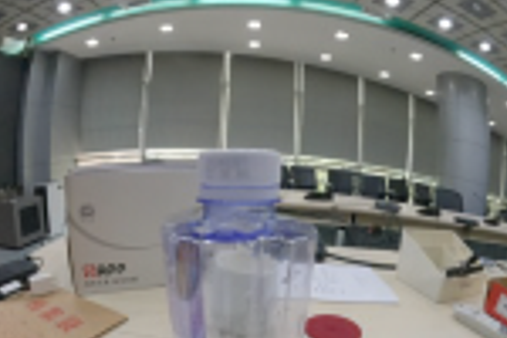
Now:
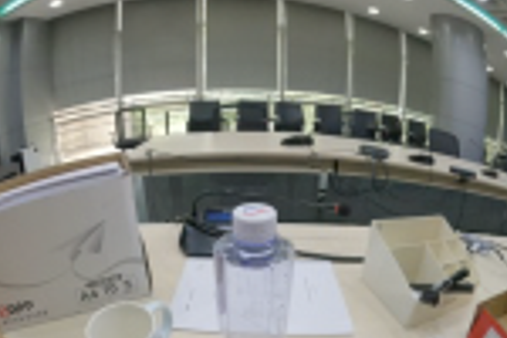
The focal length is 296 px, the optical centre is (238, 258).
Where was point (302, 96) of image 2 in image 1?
[315, 160]
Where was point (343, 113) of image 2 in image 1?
[353, 177]
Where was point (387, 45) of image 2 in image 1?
[395, 109]
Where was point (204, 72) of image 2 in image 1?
[225, 132]
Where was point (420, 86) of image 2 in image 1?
[427, 148]
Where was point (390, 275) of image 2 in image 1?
[420, 264]
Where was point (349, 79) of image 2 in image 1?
[360, 144]
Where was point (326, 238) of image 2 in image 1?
[361, 254]
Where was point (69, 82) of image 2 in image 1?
[95, 127]
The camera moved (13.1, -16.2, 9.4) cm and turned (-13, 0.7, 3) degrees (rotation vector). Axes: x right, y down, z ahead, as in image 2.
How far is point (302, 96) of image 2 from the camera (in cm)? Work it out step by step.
Same point in image 1: (315, 160)
Lens distortion: too large to triangulate
Depth ≈ 466.6 cm
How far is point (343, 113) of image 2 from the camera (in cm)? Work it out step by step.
Same point in image 1: (353, 177)
Lens distortion: too large to triangulate
Depth ≈ 450.7 cm
